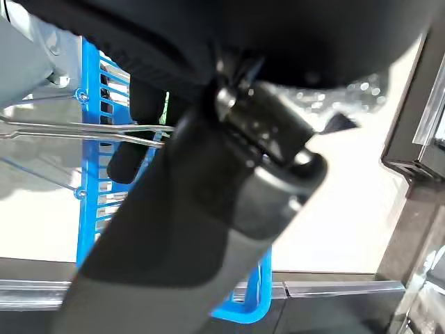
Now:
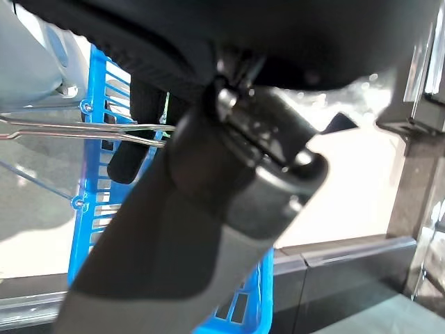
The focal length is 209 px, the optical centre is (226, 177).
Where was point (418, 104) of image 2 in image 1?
[426, 148]
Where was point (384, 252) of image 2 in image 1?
[371, 293]
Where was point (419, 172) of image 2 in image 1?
[418, 216]
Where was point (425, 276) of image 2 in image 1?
[408, 325]
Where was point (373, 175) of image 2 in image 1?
[370, 211]
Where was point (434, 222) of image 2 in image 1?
[427, 270]
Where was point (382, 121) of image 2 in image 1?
[387, 158]
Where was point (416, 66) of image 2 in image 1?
[430, 109]
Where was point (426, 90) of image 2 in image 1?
[436, 136]
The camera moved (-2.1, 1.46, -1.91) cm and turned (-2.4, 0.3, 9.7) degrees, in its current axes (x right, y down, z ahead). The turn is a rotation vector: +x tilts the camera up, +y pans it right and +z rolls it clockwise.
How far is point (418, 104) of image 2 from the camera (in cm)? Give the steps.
Same point in image 1: (426, 148)
Lens distortion: small
Corrected for the turn = (426, 148) rotated by (2.4, -0.3, -9.7) degrees = (417, 106)
Parallax in y = 106 − 104 = 2 px, too small to triangulate
Estimated depth ≈ 81.9 cm
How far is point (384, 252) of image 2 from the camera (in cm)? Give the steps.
Same point in image 1: (371, 293)
Lens distortion: small
Corrected for the turn = (371, 293) rotated by (2.4, -0.3, -9.7) degrees = (383, 256)
Parallax in y = 256 − 252 = 4 px, too small to triangulate
Estimated depth ≈ 92.6 cm
